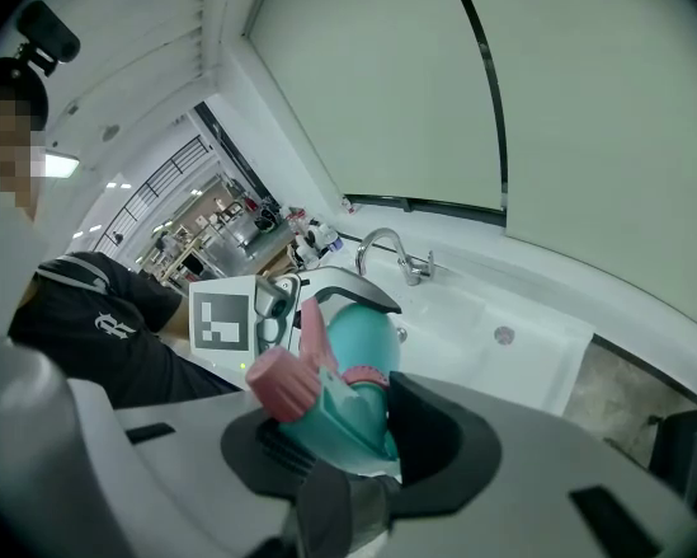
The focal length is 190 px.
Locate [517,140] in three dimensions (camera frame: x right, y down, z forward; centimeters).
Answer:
(76.9, -64.6, 58.0)

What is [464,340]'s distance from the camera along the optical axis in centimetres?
47.5

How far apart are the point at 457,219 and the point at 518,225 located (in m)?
0.47

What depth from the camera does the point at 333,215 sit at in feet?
7.73

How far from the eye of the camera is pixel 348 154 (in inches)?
63.17

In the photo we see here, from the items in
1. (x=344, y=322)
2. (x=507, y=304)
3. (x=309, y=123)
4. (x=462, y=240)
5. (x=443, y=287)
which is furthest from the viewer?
(x=309, y=123)

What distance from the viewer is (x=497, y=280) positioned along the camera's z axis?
3.059 ft

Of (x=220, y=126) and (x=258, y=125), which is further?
(x=220, y=126)

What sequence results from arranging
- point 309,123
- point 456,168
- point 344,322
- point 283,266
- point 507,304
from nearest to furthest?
1. point 344,322
2. point 507,304
3. point 456,168
4. point 309,123
5. point 283,266

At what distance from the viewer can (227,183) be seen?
5.83 metres

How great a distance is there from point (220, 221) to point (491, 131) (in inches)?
257.29

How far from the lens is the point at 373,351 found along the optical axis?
0.488 ft

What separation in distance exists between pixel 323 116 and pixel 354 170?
1.928ft

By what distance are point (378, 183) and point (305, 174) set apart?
3.152 feet

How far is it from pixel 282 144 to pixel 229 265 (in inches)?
106.62

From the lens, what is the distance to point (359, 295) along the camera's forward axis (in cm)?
19.2

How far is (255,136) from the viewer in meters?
2.17

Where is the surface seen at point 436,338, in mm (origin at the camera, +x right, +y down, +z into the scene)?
(281, 194, 568)

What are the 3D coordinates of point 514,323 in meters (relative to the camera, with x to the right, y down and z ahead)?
(0.429, 0.116, 0.391)

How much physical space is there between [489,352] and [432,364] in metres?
0.19

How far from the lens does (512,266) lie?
35.08 inches

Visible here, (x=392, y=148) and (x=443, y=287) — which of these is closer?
(x=443, y=287)

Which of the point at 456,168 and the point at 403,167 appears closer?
the point at 456,168
